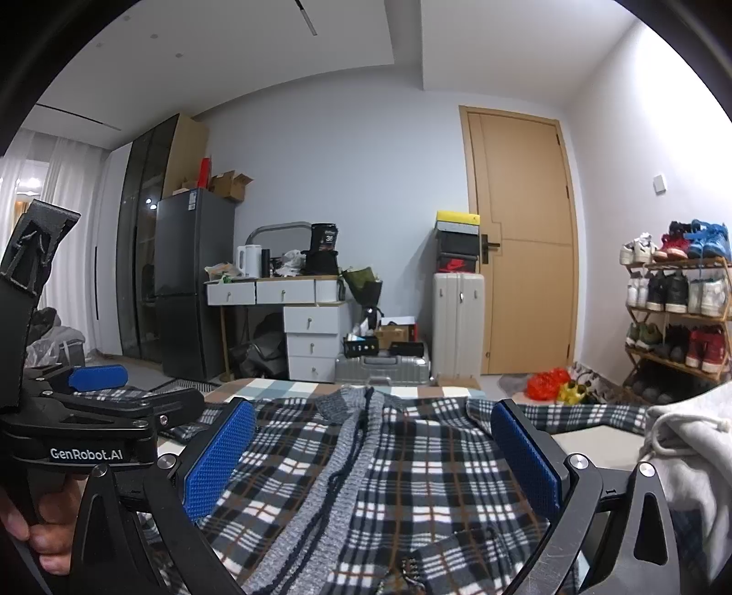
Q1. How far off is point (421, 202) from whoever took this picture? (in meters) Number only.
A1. 1.896

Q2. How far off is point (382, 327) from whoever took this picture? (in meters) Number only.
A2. 1.592

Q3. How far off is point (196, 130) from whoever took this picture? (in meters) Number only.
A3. 1.842

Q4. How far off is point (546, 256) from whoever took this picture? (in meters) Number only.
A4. 1.811

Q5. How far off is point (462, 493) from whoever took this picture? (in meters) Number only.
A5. 0.298

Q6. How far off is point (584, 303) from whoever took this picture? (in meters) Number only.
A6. 1.771

